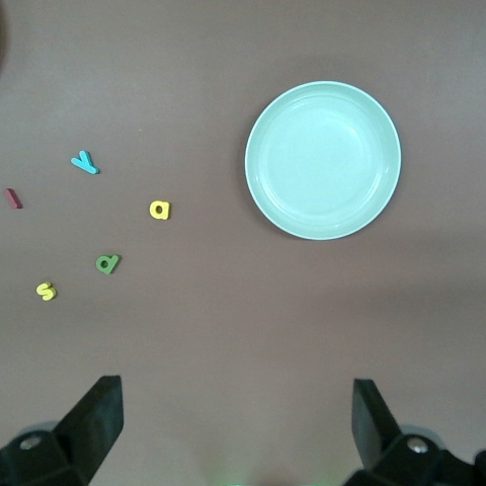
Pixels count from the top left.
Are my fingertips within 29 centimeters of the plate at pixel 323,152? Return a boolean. False
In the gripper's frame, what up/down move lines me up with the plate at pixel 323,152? Up 13.9 centimeters
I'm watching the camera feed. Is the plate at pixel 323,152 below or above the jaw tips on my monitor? Above
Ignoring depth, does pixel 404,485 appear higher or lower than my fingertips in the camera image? Lower
